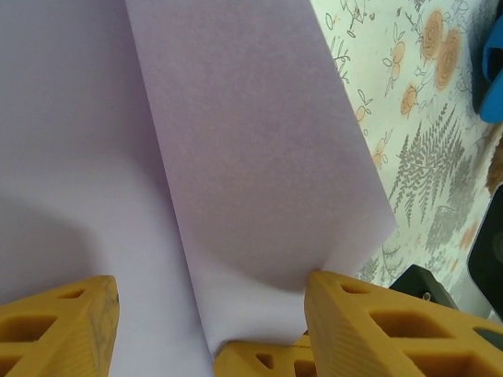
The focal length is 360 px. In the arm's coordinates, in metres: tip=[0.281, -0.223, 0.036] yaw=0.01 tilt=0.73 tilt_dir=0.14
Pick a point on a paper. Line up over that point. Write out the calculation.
Paper: pixel (278, 196)
Spot straight below the gripper: (180, 267)
Gap right in the picture: about 0.016 m
Gap up in the picture: about 0.024 m
Picture right, in the arm's axes = (cos(yaw), sin(yaw)) = (cos(0.01), sin(0.01)) = (1.000, 0.010)
Picture up, in the arm's axes = (-sin(yaw), cos(yaw)) = (-0.010, 1.000)
Move = gap right * picture right + gap up * picture up = 0.016 * (1.000, 0.010) + 0.024 * (-0.010, 1.000) = (0.016, 0.024) m
New position = tip + move = (0.281, -0.223) + (0.016, 0.024) = (0.297, -0.199) m
Distance to move = sqrt(0.016^2 + 0.024^2) = 0.029 m
Lined up before moving (within 0.02 m)? 0.029 >= 0.02, so no
